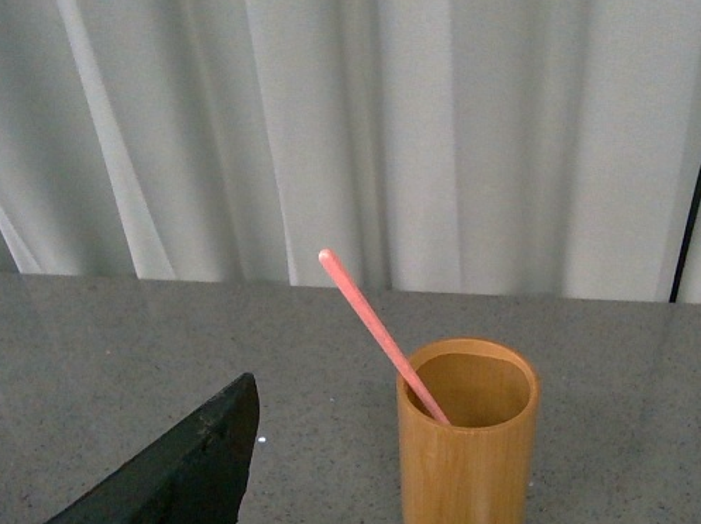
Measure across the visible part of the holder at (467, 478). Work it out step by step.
Physical size ≈ 7.6 cm
Opposite edges: (399, 458), (531, 458)
Size in pixels = 531 - 399 = 132 px
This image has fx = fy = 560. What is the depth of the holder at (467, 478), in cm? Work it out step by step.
Distance = focal length × physical size / size in pixels = 560 × 7.6 / 132 = 32.2 cm
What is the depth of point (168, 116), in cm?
57.1
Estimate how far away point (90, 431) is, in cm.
47.2
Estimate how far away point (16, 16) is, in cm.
56.2
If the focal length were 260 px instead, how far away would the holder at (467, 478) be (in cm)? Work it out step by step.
Distance = focal length × physical size / size in pixels = 260 × 7.6 / 132 = 15.0 cm
